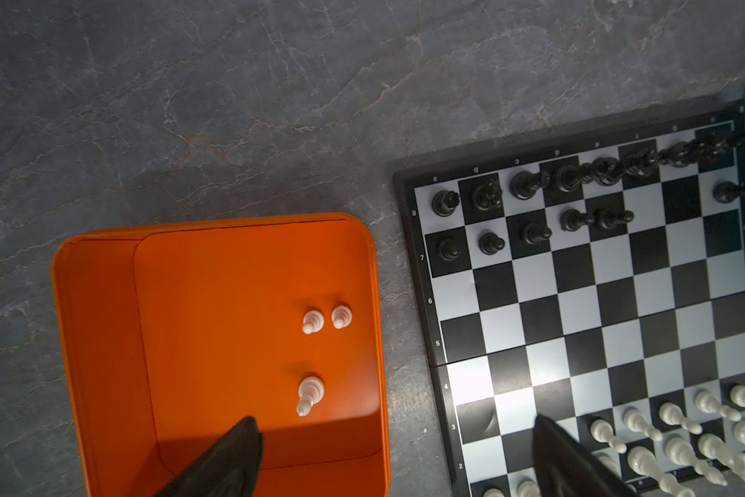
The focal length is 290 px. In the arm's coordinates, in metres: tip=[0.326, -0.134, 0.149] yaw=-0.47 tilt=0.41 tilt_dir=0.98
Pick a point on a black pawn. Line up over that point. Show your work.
Black pawn: at (728, 191)
Spot straight below the gripper: (384, 319)
Error right in the picture ≈ 0.261 m
Error up in the picture ≈ 0.094 m
Picture right, in the arm's axes = (cos(yaw), sin(yaw)) = (cos(-0.47), sin(-0.47)) = (0.892, -0.453)
Picture up, in the arm's axes = (-sin(yaw), cos(yaw)) = (0.453, 0.892)
Move = error right × picture right + error up × picture up = 0.261 × (0.892, -0.453) + 0.094 × (0.453, 0.892) = (0.275, -0.034) m
Target = tip + move = (0.326, -0.134) + (0.275, -0.034) = (0.601, -0.168) m
Distance to move = √(0.275² + (-0.034)²) = 0.277 m
Already lined up (within 0.02 m)? 0.277 ≥ 0.02, so no
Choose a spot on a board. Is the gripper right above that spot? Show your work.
Board: at (583, 325)
Spot straight below the gripper: (384, 319)
Error right in the picture ≈ 0.156 m
Error up in the picture ≈ -0.003 m
Picture right, in the arm's axes = (cos(yaw), sin(yaw)) = (cos(-0.47), sin(-0.47)) = (0.892, -0.453)
Picture up, in the arm's axes = (-sin(yaw), cos(yaw)) = (0.453, 0.892)
Move = error right × picture right + error up × picture up = 0.156 × (0.892, -0.453) + (-0.003) × (0.453, 0.892) = (0.138, -0.073) m
Target = tip + move = (0.326, -0.134) + (0.138, -0.073) = (0.464, -0.207) m
Distance to move = √(0.138² + (-0.073)²) = 0.156 m
Lined up (within 0.02 m)? 0.156 ≥ 0.02, so no
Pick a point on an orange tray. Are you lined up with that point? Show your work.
Orange tray: at (182, 303)
Spot straight below the gripper: (384, 319)
Error right in the picture ≈ -0.156 m
Error up in the picture ≈ 0.015 m
Picture right, in the arm's axes = (cos(yaw), sin(yaw)) = (cos(-0.47), sin(-0.47)) = (0.892, -0.453)
Picture up, in the arm's axes = (-sin(yaw), cos(yaw)) = (0.453, 0.892)
Move = error right × picture right + error up × picture up = -0.156 × (0.892, -0.453) + 0.015 × (0.453, 0.892) = (-0.132, 0.084) m
Target = tip + move = (0.326, -0.134) + (-0.132, 0.084) = (0.194, -0.050) m
Distance to move = √((-0.132)² + 0.084²) = 0.156 m
Lined up (within 0.02 m)? 0.156 ≥ 0.02, so no
